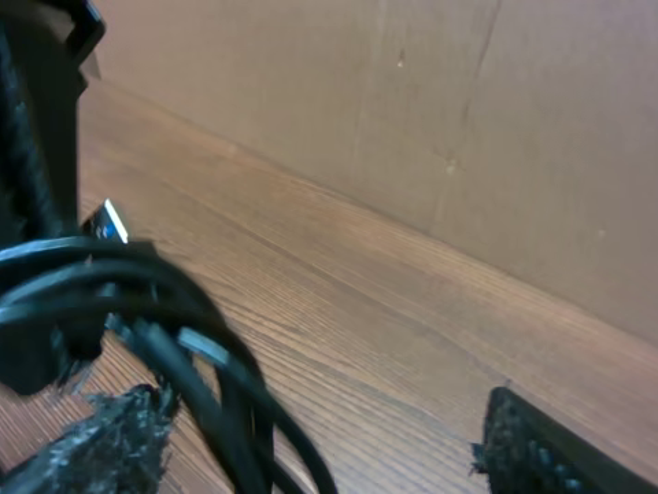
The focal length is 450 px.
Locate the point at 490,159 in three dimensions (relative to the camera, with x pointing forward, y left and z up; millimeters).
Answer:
(547, -199, 108)

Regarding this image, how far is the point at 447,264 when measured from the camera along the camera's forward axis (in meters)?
0.609

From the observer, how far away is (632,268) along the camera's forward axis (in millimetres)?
505

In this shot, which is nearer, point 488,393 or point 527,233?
point 488,393

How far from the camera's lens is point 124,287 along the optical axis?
0.092 metres

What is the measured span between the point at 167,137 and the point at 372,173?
0.400m

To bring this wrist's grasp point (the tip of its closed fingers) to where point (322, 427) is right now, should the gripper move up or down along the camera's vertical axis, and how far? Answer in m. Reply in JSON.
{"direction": "down", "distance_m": 0.136}

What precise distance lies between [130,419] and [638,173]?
0.535m

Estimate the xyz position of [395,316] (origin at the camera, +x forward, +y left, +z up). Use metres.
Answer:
(0.532, -0.080, -0.083)

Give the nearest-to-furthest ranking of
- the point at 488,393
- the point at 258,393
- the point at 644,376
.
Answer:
the point at 258,393 → the point at 488,393 → the point at 644,376

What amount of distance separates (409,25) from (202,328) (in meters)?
0.539

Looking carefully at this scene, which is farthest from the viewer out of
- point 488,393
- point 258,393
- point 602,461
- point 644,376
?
point 644,376

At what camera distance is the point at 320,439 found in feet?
1.347

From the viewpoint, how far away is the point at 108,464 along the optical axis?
2.71 inches

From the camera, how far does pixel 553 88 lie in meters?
0.471

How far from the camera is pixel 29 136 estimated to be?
0.097m

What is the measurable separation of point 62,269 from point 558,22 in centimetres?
50.8

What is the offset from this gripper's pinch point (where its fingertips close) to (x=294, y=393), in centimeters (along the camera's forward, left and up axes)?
(34.9, 3.5, -11.1)

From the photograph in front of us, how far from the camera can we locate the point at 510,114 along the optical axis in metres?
0.508

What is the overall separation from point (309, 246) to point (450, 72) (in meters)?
0.284

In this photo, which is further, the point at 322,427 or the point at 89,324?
the point at 322,427

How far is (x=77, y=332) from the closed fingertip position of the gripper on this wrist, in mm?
57

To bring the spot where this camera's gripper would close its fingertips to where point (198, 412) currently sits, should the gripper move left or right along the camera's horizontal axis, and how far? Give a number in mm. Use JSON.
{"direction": "left", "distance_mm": 24}

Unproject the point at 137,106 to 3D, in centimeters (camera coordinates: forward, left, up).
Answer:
(90.4, 39.0, 28.7)

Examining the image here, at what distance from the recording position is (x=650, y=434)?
440 millimetres

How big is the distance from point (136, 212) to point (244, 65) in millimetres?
292

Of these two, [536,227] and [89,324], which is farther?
[536,227]
